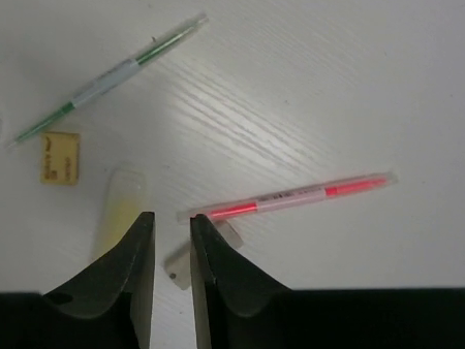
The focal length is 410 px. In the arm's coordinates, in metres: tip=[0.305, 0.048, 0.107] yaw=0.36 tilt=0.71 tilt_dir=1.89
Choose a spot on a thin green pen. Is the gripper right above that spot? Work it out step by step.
Thin green pen: at (115, 75)
Spot straight below the gripper: (165, 168)
Gap right in the image ≈ -0.032 m
Gap up in the image ≈ 0.060 m
Image right, in the arm's axes = (cos(yaw), sin(yaw)) = (cos(0.36), sin(0.36)) = (0.936, 0.352)
Image up, in the arm's axes = (-sin(yaw), cos(yaw)) = (-0.352, 0.936)
Move = gap right · image right + gap up · image up = -0.032 · (0.936, 0.352) + 0.060 · (-0.352, 0.936) = (-0.051, 0.045) m
Target = tip + move = (0.305, 0.048) + (-0.051, 0.045) = (0.254, 0.093) m
Length of the move = √((-0.051)² + 0.045²) = 0.068 m
Lined up (within 0.02 m)? 0.068 ≥ 0.02, so no
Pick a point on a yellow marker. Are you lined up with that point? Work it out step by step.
Yellow marker: at (118, 210)
Spot straight below the gripper: (165, 168)
Gap right in the image ≈ -0.032 m
Gap up in the image ≈ -0.028 m
Image right, in the arm's axes = (cos(yaw), sin(yaw)) = (cos(0.36), sin(0.36)) = (0.936, 0.352)
Image up, in the arm's axes = (-sin(yaw), cos(yaw)) = (-0.352, 0.936)
Move = gap right · image right + gap up · image up = -0.032 · (0.936, 0.352) + (-0.028) · (-0.352, 0.936) = (-0.020, -0.037) m
Target = tip + move = (0.305, 0.048) + (-0.020, -0.037) = (0.285, 0.011) m
Length of the move = √((-0.020)² + (-0.037)²) = 0.042 m
Lined up (within 0.02 m)? 0.042 ≥ 0.02, so no
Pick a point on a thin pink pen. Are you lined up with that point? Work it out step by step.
Thin pink pen: at (296, 196)
Spot straight below the gripper: (165, 168)
Gap right in the image ≈ 0.089 m
Gap up in the image ≈ -0.020 m
Image right, in the arm's axes = (cos(yaw), sin(yaw)) = (cos(0.36), sin(0.36)) = (0.936, 0.352)
Image up, in the arm's axes = (-sin(yaw), cos(yaw)) = (-0.352, 0.936)
Move = gap right · image right + gap up · image up = 0.089 · (0.936, 0.352) + (-0.020) · (-0.352, 0.936) = (0.090, 0.013) m
Target = tip + move = (0.305, 0.048) + (0.090, 0.013) = (0.395, 0.061) m
Length of the move = √(0.090² + 0.013²) = 0.091 m
Lined up (within 0.02 m)? 0.091 ≥ 0.02, so no
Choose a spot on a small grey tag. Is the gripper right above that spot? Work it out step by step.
Small grey tag: at (177, 274)
Spot straight below the gripper: (165, 168)
Gap right in the image ≈ 0.007 m
Gap up in the image ≈ -0.071 m
Image right, in the arm's axes = (cos(yaw), sin(yaw)) = (cos(0.36), sin(0.36)) = (0.936, 0.352)
Image up, in the arm's axes = (-sin(yaw), cos(yaw)) = (-0.352, 0.936)
Move = gap right · image right + gap up · image up = 0.007 · (0.936, 0.352) + (-0.071) · (-0.352, 0.936) = (0.032, -0.064) m
Target = tip + move = (0.305, 0.048) + (0.032, -0.064) = (0.337, -0.016) m
Length of the move = √(0.032² + (-0.064)²) = 0.072 m
Lined up (within 0.02 m)? 0.072 ≥ 0.02, so no
